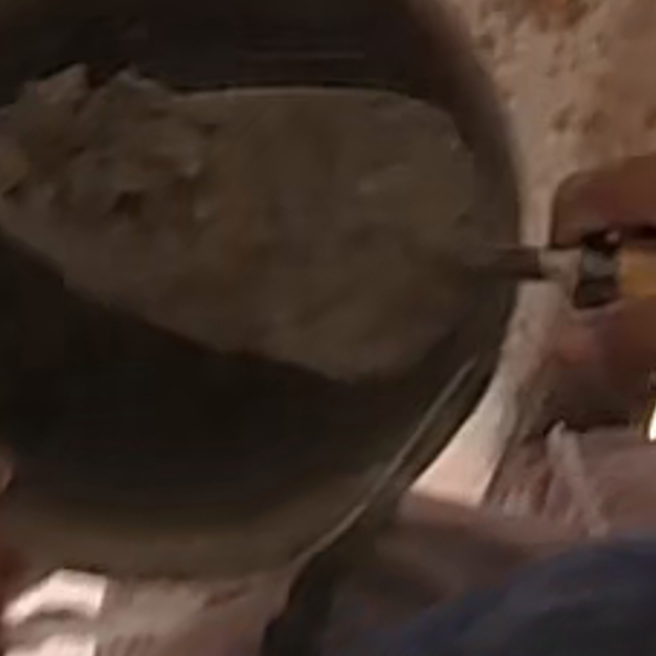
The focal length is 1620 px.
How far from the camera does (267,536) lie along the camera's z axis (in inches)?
22.14

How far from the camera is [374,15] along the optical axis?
59.8 cm

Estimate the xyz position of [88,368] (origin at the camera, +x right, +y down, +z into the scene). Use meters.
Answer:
(-0.101, 0.016, 0.707)

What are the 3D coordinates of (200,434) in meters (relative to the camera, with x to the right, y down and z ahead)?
(-0.054, 0.045, 0.714)

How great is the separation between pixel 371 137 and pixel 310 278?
0.048m

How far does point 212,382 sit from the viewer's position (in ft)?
2.337

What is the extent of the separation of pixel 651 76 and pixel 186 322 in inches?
41.10

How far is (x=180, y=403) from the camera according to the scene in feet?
2.334

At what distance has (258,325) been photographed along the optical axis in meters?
0.506

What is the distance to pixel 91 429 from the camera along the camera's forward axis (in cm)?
70.4

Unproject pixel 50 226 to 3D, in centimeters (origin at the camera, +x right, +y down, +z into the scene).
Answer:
(-7.8, -2.9, 47.2)

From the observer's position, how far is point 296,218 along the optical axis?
19.81 inches

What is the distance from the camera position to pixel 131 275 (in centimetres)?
47.9

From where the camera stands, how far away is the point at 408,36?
0.597 m
